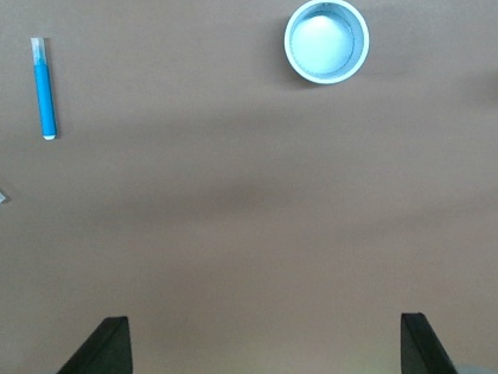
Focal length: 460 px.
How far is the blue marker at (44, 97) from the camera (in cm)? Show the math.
Real size ≈ 12.9 cm
Edges: (37, 39), (50, 139)
Size in the image = √((50 - 37)² + (139 - 39)²) = 101 px
Depth = focal length × real size / size in the image = 460 × 12.9 / 101 = 58.8 cm
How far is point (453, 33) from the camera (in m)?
0.58
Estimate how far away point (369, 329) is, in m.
0.68
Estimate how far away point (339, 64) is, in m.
0.57
